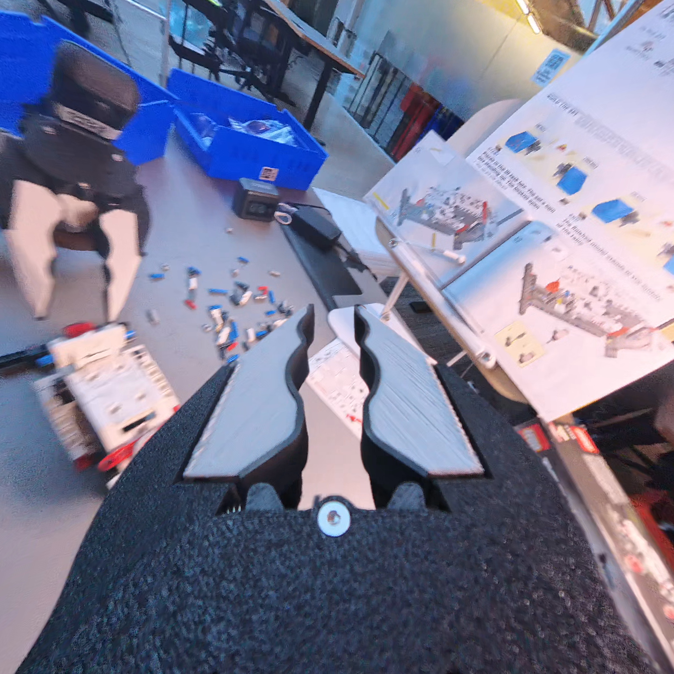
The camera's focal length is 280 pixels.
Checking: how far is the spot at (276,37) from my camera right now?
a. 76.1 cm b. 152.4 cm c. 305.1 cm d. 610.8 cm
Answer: c
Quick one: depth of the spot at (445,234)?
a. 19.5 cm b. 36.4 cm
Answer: b
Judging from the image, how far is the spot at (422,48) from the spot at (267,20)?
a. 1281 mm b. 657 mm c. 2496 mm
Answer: c
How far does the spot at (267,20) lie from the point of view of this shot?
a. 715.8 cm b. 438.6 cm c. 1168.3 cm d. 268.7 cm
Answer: d
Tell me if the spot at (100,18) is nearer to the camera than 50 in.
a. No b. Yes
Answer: a
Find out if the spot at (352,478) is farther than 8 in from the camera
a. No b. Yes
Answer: b
